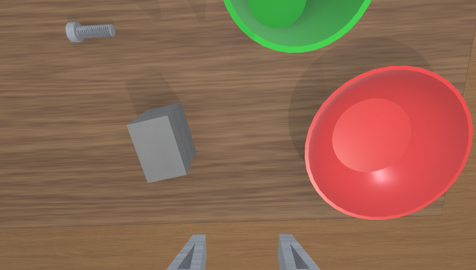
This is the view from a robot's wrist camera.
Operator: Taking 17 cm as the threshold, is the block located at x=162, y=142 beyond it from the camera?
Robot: yes
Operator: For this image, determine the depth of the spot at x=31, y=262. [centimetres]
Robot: about 135.8 cm
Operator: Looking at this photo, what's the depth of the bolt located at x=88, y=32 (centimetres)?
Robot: about 24.2 cm
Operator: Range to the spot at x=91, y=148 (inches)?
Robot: about 11.3 in
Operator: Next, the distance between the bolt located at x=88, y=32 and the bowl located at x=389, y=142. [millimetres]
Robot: about 274 mm
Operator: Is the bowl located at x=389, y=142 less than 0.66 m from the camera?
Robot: yes
